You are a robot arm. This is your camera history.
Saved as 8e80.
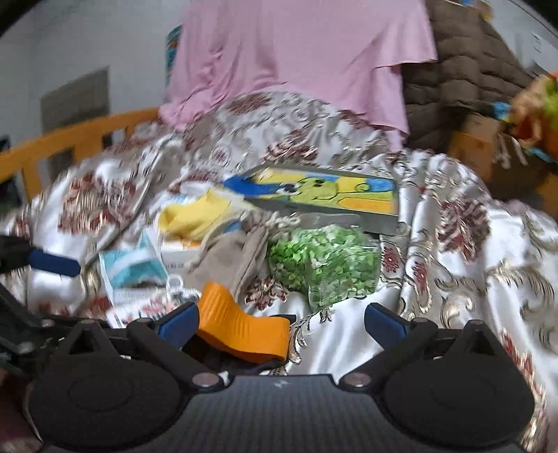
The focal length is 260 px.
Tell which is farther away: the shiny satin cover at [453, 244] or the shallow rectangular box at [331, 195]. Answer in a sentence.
Between the shiny satin cover at [453, 244] and the shallow rectangular box at [331, 195], the object deeper in the scene is the shallow rectangular box.

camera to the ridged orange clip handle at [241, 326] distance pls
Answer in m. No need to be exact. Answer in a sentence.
Relative to the camera, the ridged orange clip handle at [241, 326] sits at a depth of 0.21 m.

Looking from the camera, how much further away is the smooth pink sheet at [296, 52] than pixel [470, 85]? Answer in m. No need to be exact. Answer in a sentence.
The smooth pink sheet at [296, 52] is farther from the camera than pixel [470, 85] by 0.46 m.

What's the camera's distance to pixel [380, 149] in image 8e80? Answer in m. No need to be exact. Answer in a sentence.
Pixel [380, 149] in image 8e80 sits 0.75 m from the camera.

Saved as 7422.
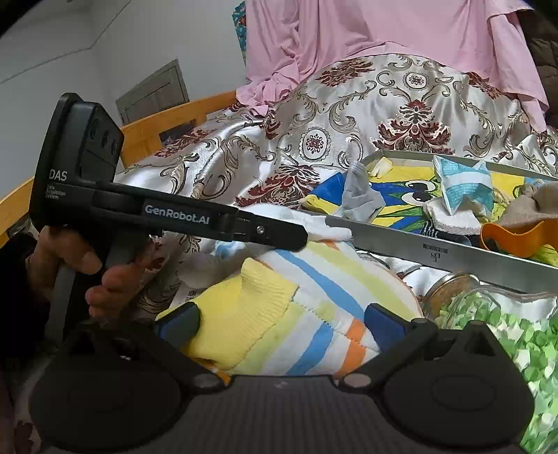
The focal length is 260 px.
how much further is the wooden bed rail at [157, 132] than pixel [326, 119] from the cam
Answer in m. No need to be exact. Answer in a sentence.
Taking pixel [326, 119] as the reference, the wooden bed rail at [157, 132] is farther away by 0.08 m.

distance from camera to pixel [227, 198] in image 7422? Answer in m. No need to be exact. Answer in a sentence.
Pixel [227, 198] in image 7422 is at a depth of 0.40 m.

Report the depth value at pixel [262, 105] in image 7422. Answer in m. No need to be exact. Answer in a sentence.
As far as I can tell, pixel [262, 105] in image 7422 is 0.69 m from the camera.

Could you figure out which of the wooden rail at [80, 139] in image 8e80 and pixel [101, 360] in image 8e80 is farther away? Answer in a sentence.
Of the wooden rail at [80, 139] in image 8e80 and pixel [101, 360] in image 8e80, the one with the larger depth is the wooden rail at [80, 139] in image 8e80.

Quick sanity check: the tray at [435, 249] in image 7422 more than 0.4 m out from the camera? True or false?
False.

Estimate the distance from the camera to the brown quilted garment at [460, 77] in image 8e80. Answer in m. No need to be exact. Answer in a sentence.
Seen from the camera, the brown quilted garment at [460, 77] in image 8e80 lies at a depth of 0.51 m.

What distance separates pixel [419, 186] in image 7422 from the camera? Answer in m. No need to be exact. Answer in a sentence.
Relative to the camera, pixel [419, 186] in image 7422 sits at a depth of 0.36 m.

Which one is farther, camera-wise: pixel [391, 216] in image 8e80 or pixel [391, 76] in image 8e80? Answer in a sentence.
Seen from the camera, of pixel [391, 216] in image 8e80 and pixel [391, 76] in image 8e80 the further one is pixel [391, 76] in image 8e80.

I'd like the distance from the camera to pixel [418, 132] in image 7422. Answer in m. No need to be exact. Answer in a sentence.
Pixel [418, 132] in image 7422 has a depth from the camera of 0.43 m.

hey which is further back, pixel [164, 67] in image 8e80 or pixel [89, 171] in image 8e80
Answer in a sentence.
As for pixel [164, 67] in image 8e80 and pixel [89, 171] in image 8e80, the farther away is pixel [164, 67] in image 8e80.

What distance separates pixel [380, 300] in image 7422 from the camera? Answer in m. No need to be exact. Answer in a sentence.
Relative to the camera, pixel [380, 300] in image 7422 sits at a depth of 0.14 m.

